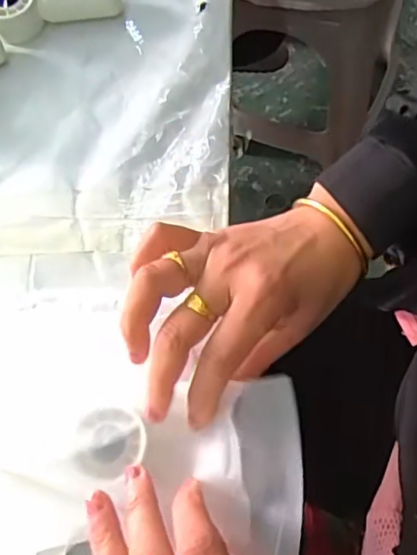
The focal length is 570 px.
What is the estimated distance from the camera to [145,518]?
0.292 meters

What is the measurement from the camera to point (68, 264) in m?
0.406

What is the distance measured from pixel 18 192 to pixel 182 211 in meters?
0.122

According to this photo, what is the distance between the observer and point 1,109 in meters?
0.448

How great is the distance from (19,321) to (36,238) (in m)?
0.061

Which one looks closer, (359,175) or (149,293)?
(149,293)

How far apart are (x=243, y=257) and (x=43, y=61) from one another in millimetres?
274

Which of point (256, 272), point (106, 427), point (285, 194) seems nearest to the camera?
point (256, 272)

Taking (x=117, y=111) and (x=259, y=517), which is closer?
(x=259, y=517)

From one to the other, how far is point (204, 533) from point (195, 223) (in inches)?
8.10

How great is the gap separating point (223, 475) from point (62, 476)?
87 millimetres

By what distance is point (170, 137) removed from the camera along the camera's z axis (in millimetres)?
432

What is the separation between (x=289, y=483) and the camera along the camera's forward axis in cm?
31.5

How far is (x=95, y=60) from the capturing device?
0.460 m

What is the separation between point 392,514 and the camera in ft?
1.326

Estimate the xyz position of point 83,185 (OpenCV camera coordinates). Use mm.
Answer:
(-92, -69, 424)

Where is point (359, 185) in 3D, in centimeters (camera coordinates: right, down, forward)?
(9.1, -5.5, 33.8)

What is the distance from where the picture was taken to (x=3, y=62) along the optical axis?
464 millimetres

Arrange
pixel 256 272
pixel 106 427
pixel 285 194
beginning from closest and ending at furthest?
pixel 256 272 → pixel 106 427 → pixel 285 194

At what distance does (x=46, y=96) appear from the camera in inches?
17.79

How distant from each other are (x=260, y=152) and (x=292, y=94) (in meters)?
0.184

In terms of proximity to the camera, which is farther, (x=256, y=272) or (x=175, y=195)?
(x=175, y=195)

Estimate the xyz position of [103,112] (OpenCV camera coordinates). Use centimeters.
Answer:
(-8.3, -13.1, 44.9)
